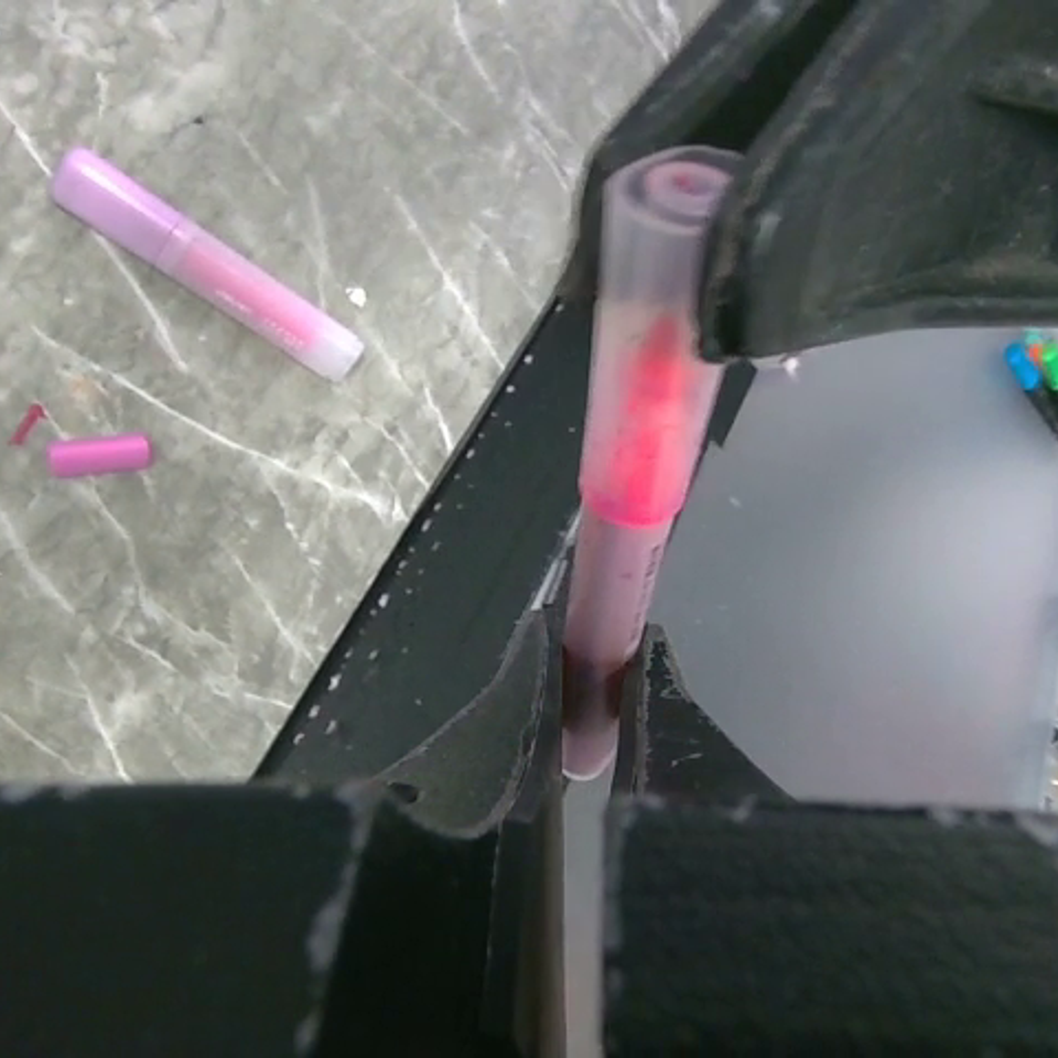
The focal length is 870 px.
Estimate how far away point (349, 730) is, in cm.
33.8
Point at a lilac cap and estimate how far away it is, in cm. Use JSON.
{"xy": [95, 188], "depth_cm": 30.3}
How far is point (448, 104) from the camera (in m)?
0.43
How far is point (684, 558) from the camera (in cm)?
46.1
